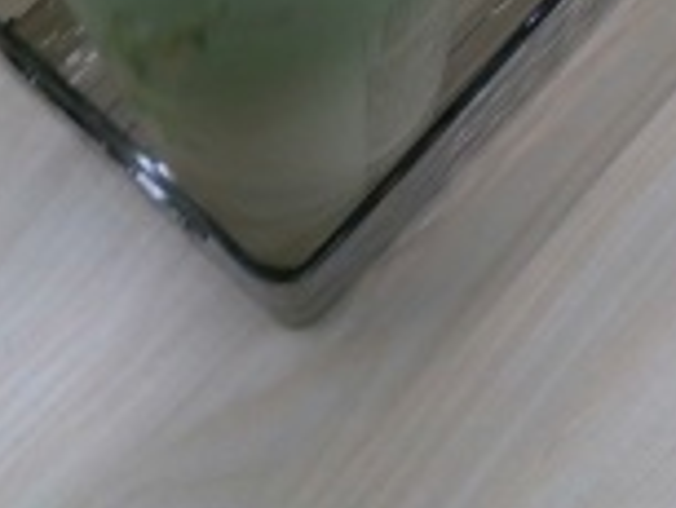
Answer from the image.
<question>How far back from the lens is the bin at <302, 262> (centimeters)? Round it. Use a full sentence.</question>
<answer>In camera coordinates, the bin at <302, 262> has a depth of 23 cm.</answer>
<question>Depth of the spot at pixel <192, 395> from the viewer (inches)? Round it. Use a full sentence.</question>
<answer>The range from the camera to the spot at pixel <192, 395> is 11 in.</answer>
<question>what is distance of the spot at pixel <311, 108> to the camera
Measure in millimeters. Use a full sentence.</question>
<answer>The distance between the lens and the spot at pixel <311, 108> is 167 mm.</answer>
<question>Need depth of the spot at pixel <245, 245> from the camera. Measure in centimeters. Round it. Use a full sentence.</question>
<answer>Seen from the camera, the spot at pixel <245, 245> lies at a depth of 23 cm.</answer>
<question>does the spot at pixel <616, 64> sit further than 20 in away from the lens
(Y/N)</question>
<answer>N.</answer>
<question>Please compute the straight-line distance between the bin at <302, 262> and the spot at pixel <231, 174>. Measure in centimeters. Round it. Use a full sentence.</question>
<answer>The distance from the bin at <302, 262> to the spot at pixel <231, 174> is 5 cm.</answer>
